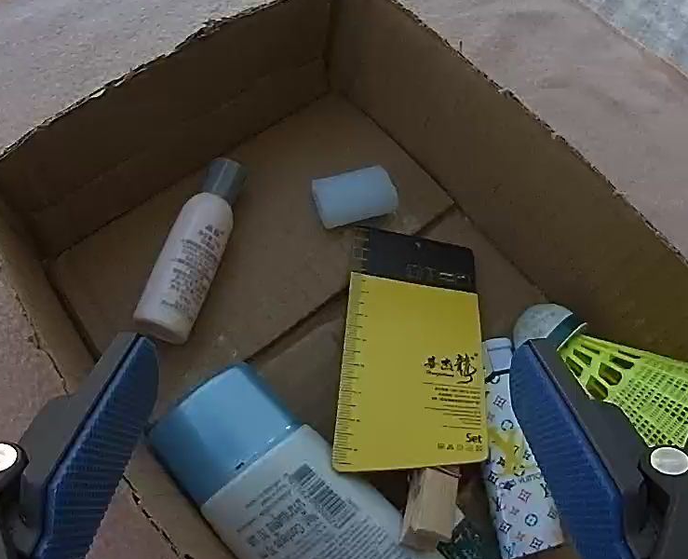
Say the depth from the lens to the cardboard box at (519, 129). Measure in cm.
19.6
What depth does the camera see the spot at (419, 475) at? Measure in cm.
17.1
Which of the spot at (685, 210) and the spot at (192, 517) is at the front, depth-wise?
spot at (192, 517)
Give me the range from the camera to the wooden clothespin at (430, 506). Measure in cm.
16.2
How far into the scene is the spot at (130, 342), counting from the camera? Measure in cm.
10.8
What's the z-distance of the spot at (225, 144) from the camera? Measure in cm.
23.3
